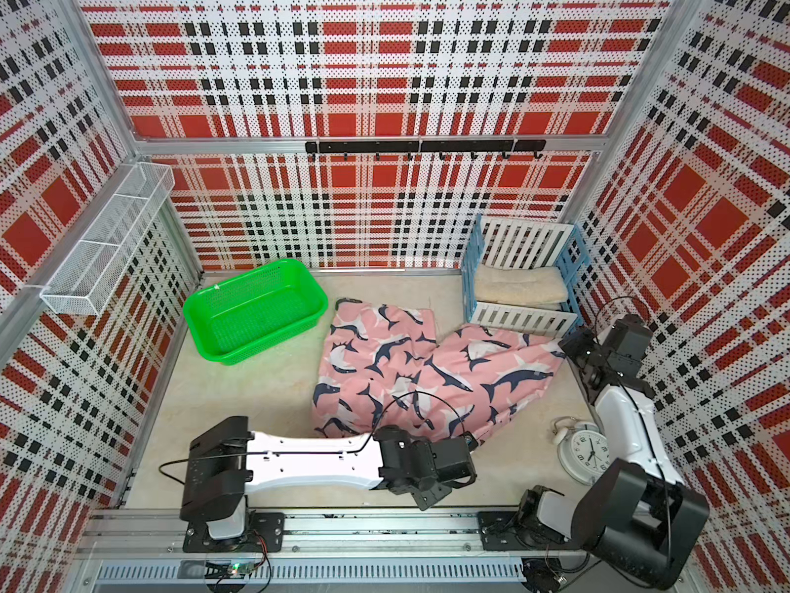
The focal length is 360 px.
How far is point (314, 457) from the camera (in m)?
0.456
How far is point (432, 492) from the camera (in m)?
0.625
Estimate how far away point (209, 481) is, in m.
0.445
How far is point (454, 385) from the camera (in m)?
0.930
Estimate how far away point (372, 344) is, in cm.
105.1
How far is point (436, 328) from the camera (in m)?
1.083
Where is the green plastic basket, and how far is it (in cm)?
(240, 318), 111.0 cm
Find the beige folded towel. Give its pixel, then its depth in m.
(504, 287), 1.100 m
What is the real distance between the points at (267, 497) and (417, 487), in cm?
43.8
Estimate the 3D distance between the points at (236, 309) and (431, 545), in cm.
81.2
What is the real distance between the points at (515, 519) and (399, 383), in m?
0.378
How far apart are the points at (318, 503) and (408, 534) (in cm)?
19.9
